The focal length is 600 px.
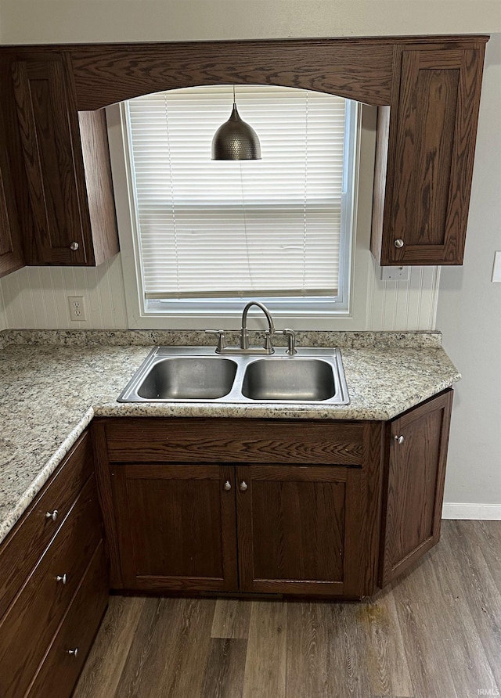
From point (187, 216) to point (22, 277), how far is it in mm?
783

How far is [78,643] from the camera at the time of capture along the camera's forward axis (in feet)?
6.69

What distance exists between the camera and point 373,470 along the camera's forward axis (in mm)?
2150

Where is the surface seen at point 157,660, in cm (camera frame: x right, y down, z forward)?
(-34, 112, 217)

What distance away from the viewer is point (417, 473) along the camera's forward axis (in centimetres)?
231

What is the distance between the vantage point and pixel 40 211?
226 centimetres

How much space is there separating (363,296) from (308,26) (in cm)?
108

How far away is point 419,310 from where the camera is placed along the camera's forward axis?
2592 millimetres

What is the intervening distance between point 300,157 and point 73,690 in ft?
7.04

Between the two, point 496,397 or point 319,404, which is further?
point 496,397

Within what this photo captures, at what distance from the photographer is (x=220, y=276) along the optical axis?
268cm

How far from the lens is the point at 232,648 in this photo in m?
2.22

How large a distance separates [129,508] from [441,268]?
160 centimetres

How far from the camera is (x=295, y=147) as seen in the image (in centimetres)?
245

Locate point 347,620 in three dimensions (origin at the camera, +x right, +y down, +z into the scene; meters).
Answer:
(0.37, 1.05, 2.33)

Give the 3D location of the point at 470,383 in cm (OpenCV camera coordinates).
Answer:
(99, 16, 271)

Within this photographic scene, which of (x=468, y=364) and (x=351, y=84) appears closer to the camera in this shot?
(x=351, y=84)

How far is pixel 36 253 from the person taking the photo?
2.33m

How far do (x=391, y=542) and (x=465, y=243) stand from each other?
1210 millimetres

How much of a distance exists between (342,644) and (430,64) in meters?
2.07

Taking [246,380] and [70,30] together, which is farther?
[246,380]
